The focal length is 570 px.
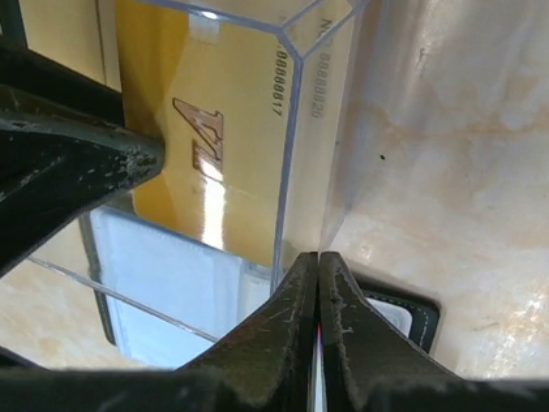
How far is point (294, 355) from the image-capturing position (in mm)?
84

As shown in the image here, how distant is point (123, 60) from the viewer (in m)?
0.156

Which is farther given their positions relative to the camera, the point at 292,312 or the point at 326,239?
the point at 326,239

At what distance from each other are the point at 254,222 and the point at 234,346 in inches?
3.56

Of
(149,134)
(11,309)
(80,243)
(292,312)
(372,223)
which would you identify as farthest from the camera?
(11,309)

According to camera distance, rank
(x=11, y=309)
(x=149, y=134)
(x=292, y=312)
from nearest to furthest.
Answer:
(x=292, y=312) < (x=149, y=134) < (x=11, y=309)

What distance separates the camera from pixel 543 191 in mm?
158

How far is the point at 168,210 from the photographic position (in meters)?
0.183

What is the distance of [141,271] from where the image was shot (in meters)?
0.259

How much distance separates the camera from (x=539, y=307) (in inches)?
7.17

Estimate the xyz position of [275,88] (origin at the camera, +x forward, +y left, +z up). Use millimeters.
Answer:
(139, -1, 29)

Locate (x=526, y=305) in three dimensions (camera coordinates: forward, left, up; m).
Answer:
(0.184, -0.085, -0.034)

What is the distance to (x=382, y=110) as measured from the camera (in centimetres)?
16.7

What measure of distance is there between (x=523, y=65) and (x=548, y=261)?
0.216 ft

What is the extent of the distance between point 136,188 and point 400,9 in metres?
0.096

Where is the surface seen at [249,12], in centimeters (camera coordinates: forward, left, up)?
(13.0, 0.5, 4.5)

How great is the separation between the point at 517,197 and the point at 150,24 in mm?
114

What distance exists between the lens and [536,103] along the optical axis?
14.5 centimetres

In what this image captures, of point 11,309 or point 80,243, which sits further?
point 11,309

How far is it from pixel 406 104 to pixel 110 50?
3.54 inches

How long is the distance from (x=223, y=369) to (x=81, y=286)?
24.4 cm

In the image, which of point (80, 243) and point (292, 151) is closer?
point (292, 151)

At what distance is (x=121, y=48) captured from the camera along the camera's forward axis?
0.507ft
